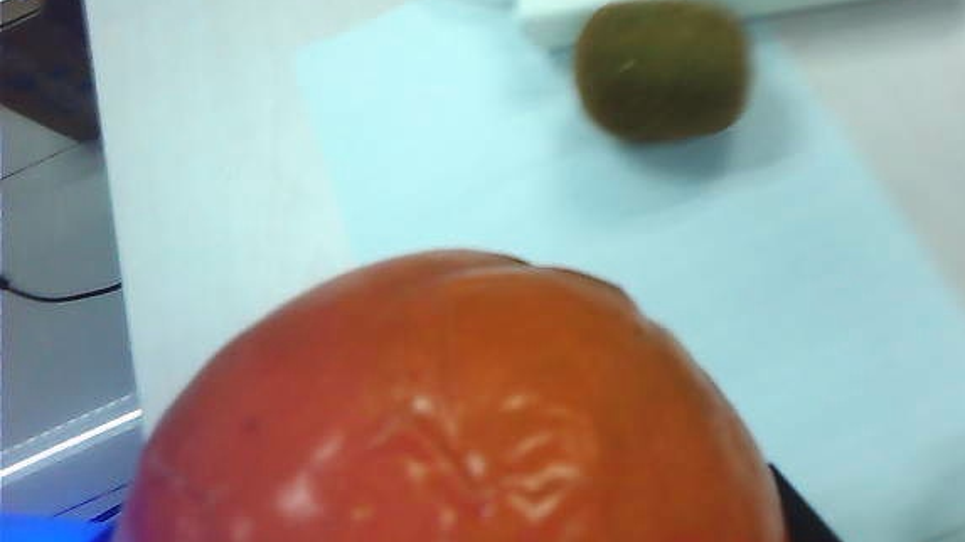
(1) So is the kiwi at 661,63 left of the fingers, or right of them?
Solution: Right
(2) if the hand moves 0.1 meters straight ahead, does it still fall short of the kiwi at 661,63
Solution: Yes
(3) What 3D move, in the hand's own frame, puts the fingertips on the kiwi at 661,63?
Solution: Right 0.047 meters, down 0.031 meters, forward 0.205 meters
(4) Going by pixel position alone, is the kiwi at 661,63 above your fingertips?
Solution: Yes
